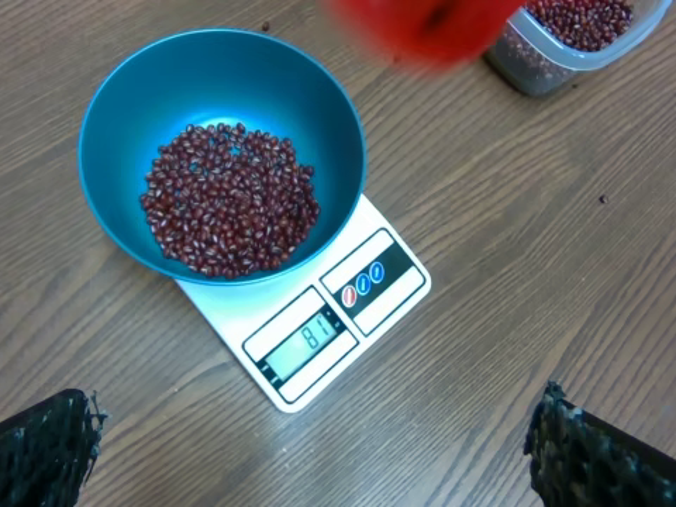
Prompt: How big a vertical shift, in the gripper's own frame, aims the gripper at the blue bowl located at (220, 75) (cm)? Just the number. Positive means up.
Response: +4.5

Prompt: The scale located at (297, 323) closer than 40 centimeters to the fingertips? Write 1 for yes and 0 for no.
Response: 1

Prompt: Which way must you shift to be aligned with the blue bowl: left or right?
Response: left

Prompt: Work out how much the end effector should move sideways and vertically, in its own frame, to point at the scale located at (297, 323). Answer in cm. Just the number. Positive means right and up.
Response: [-1.4, -11.6]

